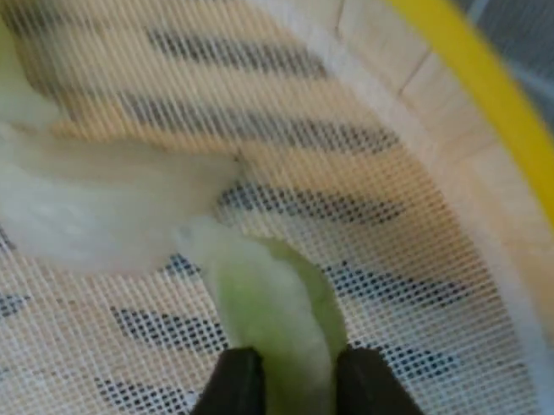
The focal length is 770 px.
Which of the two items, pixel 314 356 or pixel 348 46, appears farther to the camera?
pixel 348 46

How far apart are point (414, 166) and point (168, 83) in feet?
0.161

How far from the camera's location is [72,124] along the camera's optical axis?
14.7 cm

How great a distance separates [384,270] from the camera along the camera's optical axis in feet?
0.478

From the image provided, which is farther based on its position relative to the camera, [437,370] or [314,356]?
[437,370]

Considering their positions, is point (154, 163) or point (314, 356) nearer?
point (314, 356)

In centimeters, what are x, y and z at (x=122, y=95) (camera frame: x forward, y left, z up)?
(14.6, 3.0, 2.1)

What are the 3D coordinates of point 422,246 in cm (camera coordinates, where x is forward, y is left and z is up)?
(14.5, -2.8, -0.7)

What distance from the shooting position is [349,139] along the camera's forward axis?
0.476ft

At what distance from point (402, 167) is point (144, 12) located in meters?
0.057

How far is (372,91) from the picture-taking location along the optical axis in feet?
0.472

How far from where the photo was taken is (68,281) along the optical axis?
0.149 metres

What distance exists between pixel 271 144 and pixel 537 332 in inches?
2.35

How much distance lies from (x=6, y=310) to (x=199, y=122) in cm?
5.3

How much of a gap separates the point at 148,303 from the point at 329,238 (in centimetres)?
3.7

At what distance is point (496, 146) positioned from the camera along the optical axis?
13.7cm

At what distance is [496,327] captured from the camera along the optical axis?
14.3 cm

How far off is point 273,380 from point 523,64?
0.102 m

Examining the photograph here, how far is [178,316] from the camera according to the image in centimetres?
14.8

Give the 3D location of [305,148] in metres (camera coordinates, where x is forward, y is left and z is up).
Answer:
(0.145, -0.005, 0.011)

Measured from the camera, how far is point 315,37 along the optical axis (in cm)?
14.4
